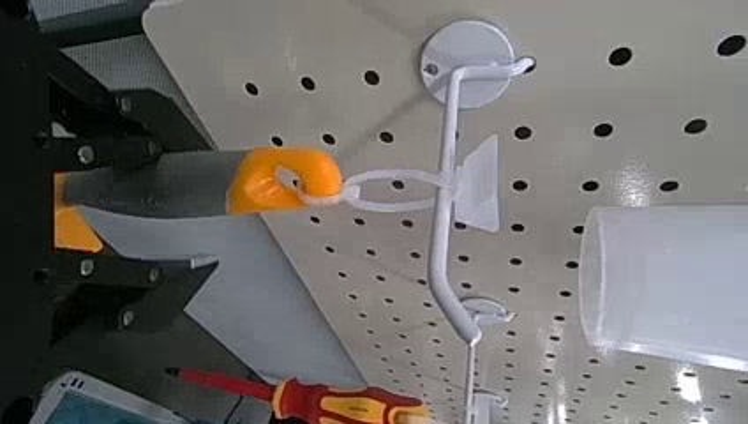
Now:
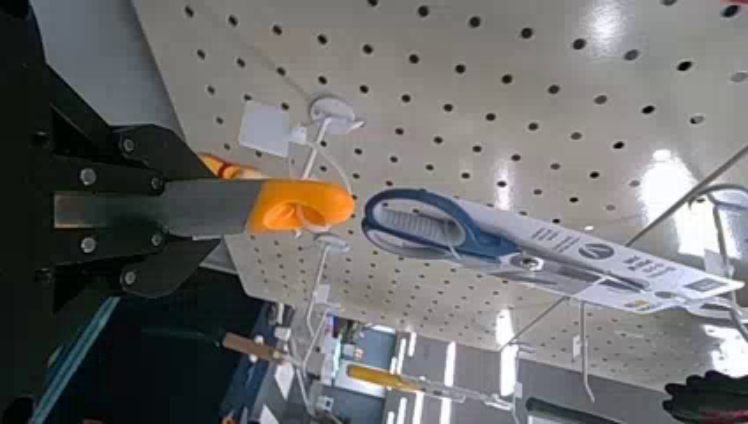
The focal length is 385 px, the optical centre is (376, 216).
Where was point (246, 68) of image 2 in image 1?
[385, 281]
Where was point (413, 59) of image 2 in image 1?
[571, 264]
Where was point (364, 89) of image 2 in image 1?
[513, 287]
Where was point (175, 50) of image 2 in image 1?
[318, 273]
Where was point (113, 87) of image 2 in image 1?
[264, 283]
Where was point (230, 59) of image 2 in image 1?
[370, 276]
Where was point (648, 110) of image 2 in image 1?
out of view
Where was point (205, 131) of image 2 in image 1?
[349, 322]
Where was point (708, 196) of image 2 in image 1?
out of view
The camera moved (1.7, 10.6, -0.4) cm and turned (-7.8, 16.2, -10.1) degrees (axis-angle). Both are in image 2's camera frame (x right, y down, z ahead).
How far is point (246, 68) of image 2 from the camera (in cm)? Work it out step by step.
In image 1: (385, 281)
Lens distortion: small
With the camera's turn undone = (385, 281) rotated by (7.8, -16.2, 10.1) degrees = (268, 220)
Parallax in y = 220 - 68 = 152 px
Pixels from centre = 220 - 216 = 4 px
Depth = (focal length · move down - pixels from centre · move ahead) / parallax = (385 · 10.6 - 4 · (-0.4)) / 152 = (4081 - (-1.6)) / 152 = 4082.6 / 152 = 26.9 cm
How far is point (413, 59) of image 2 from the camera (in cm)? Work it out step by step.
In image 1: (571, 264)
Lens distortion: small
With the camera's turn undone = (571, 264) rotated by (7.8, -16.2, 10.1) degrees = (442, 230)
Parallax in y = 230 - 59 = 171 px
Pixels from centre = 230 - 216 = 14 px
Depth = (focal length · move down - pixels from centre · move ahead) / parallax = (385 · 10.6 - 14 · (-0.4)) / 171 = (4081 - (-5.6)) / 171 = 4086.6 / 171 = 23.9 cm
